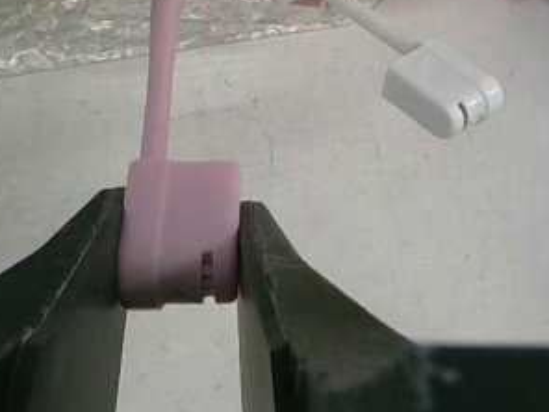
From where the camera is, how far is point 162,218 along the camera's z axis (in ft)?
0.43

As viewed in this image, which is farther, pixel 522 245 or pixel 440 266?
pixel 522 245

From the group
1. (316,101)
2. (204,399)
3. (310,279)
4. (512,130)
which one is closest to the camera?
(310,279)

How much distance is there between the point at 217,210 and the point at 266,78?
8.70 inches

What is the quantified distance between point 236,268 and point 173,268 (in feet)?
0.04

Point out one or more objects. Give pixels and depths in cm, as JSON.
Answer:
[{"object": "slim pink toothbrush", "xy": [162, 28], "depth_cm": 17.5}, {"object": "white toothbrush", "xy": [358, 19], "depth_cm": 23.6}]

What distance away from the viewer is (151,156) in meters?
0.15

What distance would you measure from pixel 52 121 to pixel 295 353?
23.7cm

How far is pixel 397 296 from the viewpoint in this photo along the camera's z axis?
1.321 ft

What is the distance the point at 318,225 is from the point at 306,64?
80mm

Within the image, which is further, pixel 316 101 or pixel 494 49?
pixel 494 49

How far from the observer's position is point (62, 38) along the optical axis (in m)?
0.28

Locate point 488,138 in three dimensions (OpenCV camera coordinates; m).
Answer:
(0.125, -0.041, 0.439)

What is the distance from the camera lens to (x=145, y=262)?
0.13 meters

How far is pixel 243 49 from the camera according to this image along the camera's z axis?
1.107 ft

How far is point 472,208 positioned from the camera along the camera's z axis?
1.420 ft

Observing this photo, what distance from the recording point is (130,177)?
136 millimetres

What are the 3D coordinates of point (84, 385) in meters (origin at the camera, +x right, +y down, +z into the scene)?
(-0.025, 0.024, 0.098)
